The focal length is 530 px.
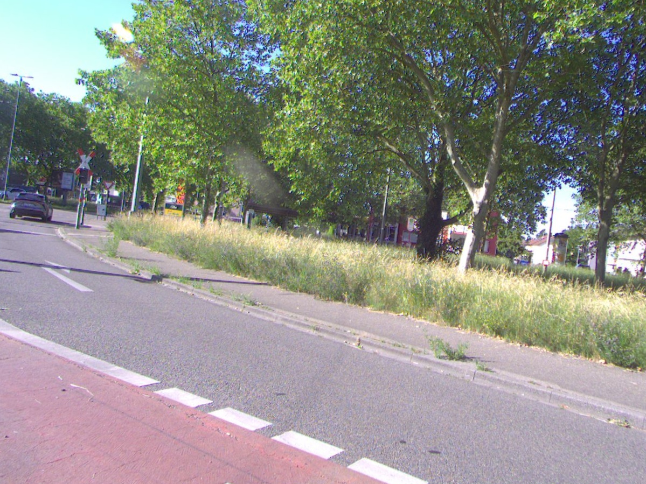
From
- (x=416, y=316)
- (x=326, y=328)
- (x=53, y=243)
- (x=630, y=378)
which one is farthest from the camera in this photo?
(x=53, y=243)

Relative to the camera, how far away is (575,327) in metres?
8.24

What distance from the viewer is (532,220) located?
52.1m

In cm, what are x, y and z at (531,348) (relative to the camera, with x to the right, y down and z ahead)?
(340, 168, 839)

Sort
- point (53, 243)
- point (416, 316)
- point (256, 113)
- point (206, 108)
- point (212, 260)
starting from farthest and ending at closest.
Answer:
point (256, 113), point (206, 108), point (53, 243), point (212, 260), point (416, 316)

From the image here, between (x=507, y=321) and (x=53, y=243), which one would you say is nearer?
(x=507, y=321)

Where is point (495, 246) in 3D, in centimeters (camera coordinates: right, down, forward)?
(2522, 68, 7563)

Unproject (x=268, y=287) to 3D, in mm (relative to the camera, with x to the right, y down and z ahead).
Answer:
(-1302, 1069, 13052)

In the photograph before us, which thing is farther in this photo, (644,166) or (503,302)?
(644,166)

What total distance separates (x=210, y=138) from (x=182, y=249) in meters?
11.5

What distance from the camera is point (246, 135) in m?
26.6

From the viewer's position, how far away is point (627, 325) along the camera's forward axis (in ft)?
25.4

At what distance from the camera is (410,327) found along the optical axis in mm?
9475

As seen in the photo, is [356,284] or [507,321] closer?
[507,321]

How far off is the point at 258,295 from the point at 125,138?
1428 inches

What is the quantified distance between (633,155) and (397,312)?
29.9 metres

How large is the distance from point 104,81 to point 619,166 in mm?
25705

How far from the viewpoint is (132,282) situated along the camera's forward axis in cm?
1248

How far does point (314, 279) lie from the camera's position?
12.3 meters

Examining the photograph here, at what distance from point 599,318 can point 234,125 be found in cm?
2585

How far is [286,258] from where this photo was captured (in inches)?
558

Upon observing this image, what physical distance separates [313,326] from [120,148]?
40.8m

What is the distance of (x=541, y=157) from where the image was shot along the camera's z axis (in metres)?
28.2
